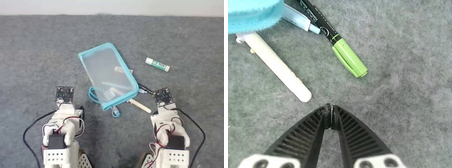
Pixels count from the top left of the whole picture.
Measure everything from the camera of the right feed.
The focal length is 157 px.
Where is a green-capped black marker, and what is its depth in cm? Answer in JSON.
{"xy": [348, 59], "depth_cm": 14.6}
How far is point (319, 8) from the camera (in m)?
0.162
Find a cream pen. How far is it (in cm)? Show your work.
Position in the image: (277, 66)
Endpoints: (242, 33), (311, 96)
Size in pixels = √((311 - 242)² + (96 - 33)²) = 93 px
Real size ≈ 7.9 cm
Depth = focal length · real size / size in pixels = 157 · 7.9 / 93 = 13.3 cm
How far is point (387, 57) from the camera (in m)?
0.166
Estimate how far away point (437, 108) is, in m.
0.165
